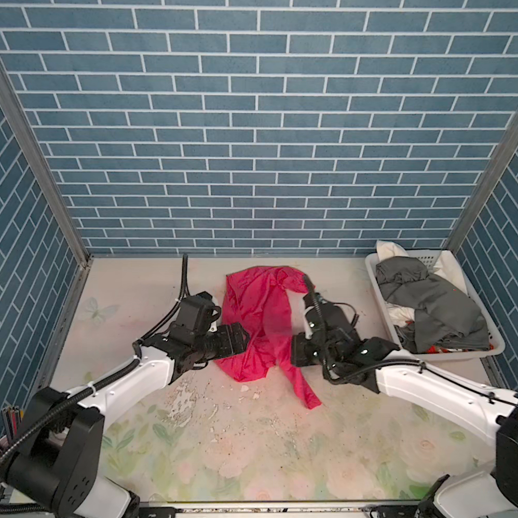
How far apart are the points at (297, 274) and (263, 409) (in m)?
0.429
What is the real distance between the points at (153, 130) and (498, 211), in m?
0.926
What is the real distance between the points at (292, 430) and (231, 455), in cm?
15.2
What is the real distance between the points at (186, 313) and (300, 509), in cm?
47.4
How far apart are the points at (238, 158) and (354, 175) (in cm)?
32.2
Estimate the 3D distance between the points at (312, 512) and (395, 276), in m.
0.639
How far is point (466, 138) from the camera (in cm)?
96.8
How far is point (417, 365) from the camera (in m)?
0.547
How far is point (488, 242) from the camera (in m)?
1.070
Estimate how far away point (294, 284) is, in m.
1.151
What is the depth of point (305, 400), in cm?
89.7
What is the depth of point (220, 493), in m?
0.799
